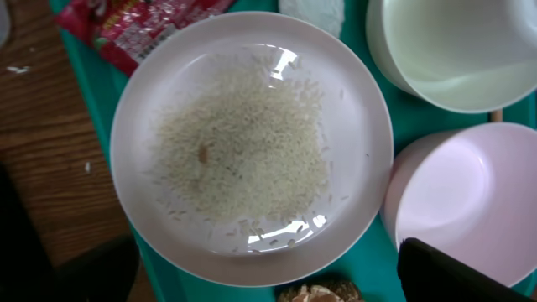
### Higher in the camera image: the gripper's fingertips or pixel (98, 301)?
the gripper's fingertips

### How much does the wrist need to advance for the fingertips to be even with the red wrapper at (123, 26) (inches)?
roughly 3.9 in

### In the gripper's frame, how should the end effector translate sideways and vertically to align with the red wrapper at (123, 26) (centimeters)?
8.2 cm to the left, 6.9 cm up

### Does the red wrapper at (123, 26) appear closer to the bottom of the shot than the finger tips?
no

